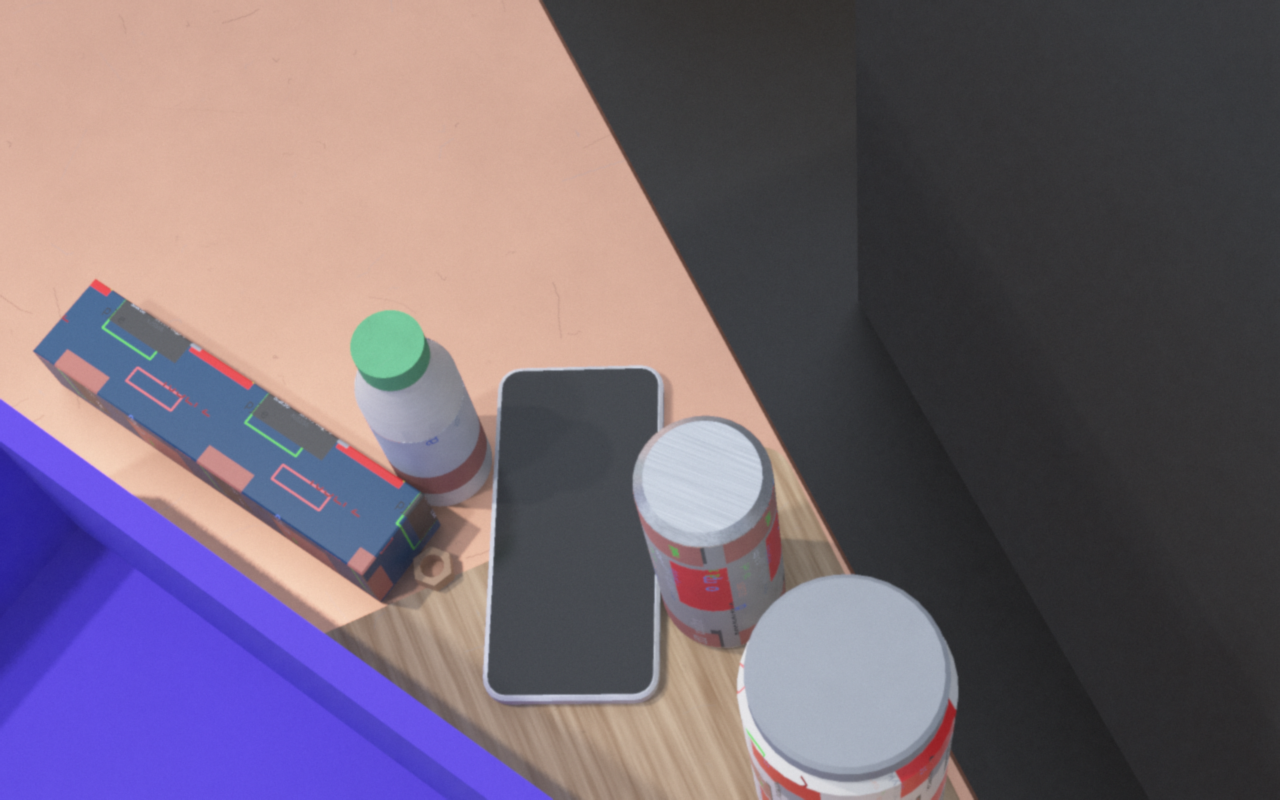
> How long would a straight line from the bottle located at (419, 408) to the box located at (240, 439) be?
The distance from the bottle located at (419, 408) to the box located at (240, 439) is 4.3 in.
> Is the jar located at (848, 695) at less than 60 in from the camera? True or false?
True.
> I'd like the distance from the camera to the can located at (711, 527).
Looking through the camera, the can located at (711, 527) is about 29.9 in away.
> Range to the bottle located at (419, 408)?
The camera sees the bottle located at (419, 408) at a depth of 32.9 in.
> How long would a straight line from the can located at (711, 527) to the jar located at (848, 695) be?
The vector from the can located at (711, 527) to the jar located at (848, 695) has a length of 3.4 in.
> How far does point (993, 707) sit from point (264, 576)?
Point (993, 707) lies at a distance from point (264, 576) of about 39.1 in.
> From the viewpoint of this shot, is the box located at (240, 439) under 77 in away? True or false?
True.
